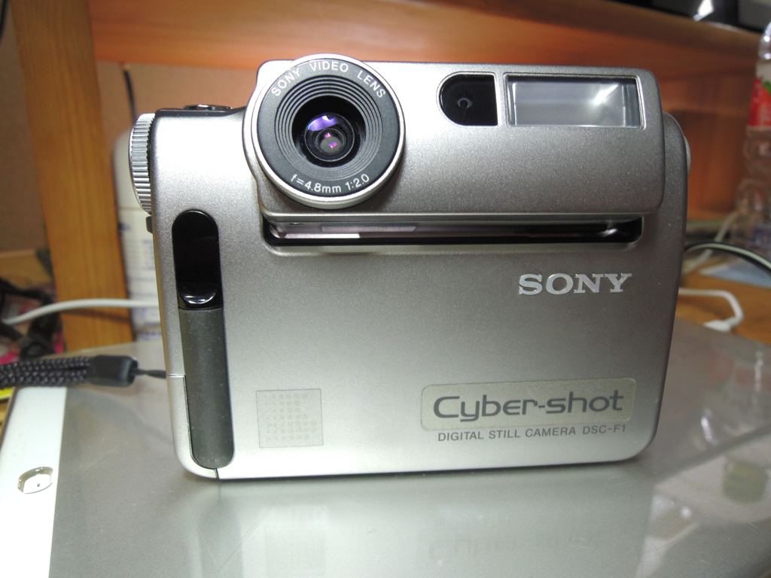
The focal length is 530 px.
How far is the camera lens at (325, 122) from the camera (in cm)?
9.2
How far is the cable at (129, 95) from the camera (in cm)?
45.0
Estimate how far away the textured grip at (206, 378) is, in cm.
10.5
